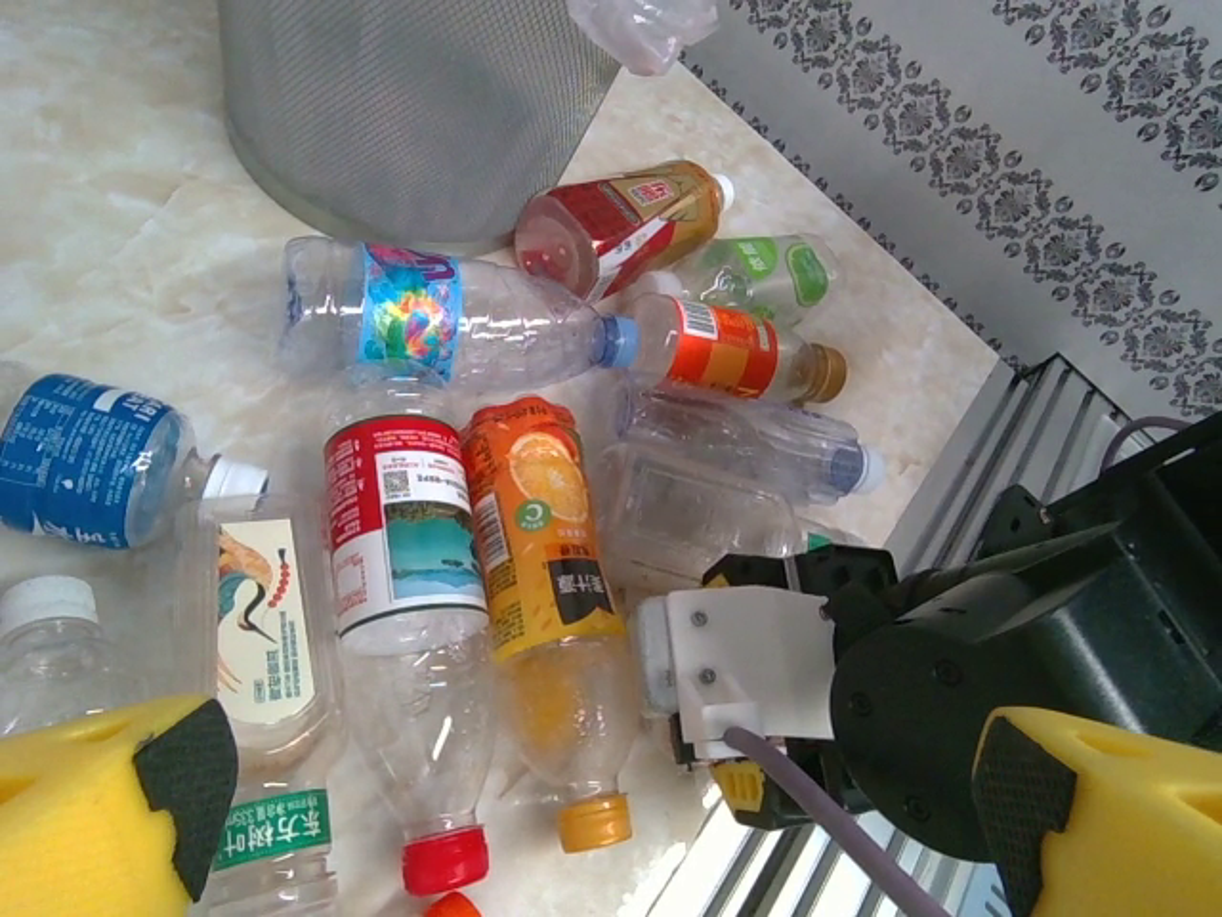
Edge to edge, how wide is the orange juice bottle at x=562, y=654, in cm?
5 cm.

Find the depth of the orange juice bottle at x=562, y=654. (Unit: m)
0.32 m.

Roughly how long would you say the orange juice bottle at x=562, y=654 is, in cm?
20 cm.

